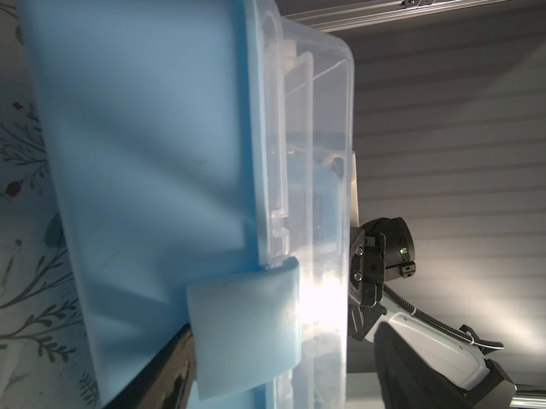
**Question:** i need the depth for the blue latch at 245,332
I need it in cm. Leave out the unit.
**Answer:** 9.2

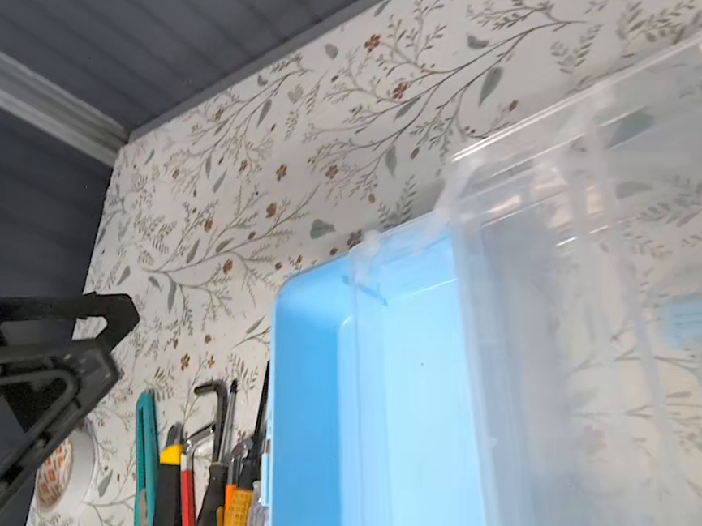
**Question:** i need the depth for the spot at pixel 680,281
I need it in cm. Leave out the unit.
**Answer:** 30.3

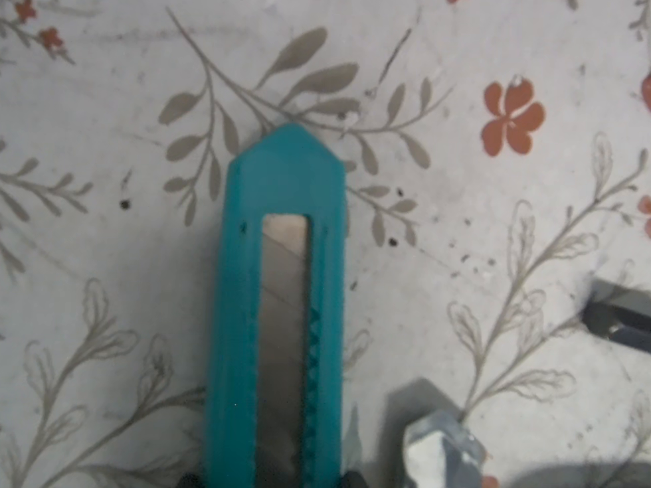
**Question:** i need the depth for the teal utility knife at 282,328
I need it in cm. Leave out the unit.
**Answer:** 8.5

